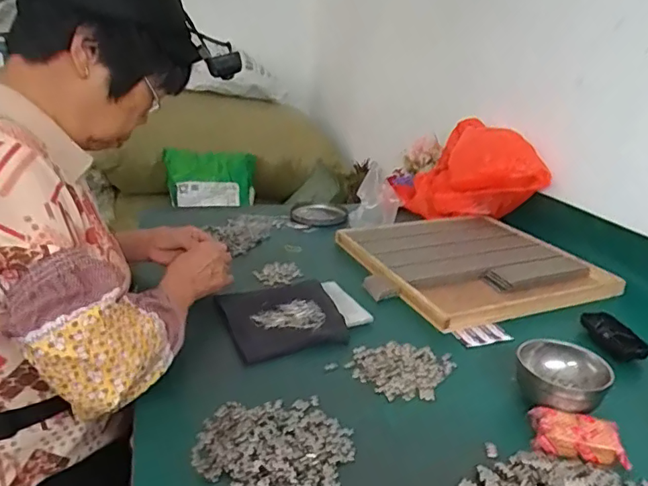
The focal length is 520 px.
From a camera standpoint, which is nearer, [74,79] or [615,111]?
[74,79]

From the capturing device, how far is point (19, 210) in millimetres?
540

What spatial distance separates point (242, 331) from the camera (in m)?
0.796

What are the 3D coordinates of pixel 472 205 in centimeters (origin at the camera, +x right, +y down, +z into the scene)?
(35.8, -9.0, 126.5)

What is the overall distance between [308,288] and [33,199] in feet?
1.603

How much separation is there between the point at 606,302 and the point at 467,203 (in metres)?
0.420

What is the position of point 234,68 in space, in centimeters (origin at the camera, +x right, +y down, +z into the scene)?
(-13.1, -25.6, 76.7)

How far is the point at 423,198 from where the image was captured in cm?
136.4

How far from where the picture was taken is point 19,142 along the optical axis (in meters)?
0.561

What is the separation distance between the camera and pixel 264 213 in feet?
4.312

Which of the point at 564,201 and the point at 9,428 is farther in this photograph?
the point at 564,201

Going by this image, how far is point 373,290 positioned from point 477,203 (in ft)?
1.531

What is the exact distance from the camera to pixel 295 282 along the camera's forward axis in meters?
0.952

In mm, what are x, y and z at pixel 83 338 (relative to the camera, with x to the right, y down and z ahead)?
(-246, 98, 537)

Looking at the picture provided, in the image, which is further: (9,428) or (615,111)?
(615,111)

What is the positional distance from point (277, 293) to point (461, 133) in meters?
0.726

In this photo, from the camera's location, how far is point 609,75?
1.101 metres

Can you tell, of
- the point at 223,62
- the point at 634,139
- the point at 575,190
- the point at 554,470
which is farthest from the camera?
the point at 575,190

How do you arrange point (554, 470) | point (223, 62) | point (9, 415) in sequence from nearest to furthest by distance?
point (554, 470), point (9, 415), point (223, 62)

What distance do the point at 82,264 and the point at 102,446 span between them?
29.7 cm

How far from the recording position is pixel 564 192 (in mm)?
1180

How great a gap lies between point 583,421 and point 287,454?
34.1 centimetres

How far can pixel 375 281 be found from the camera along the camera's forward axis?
939mm
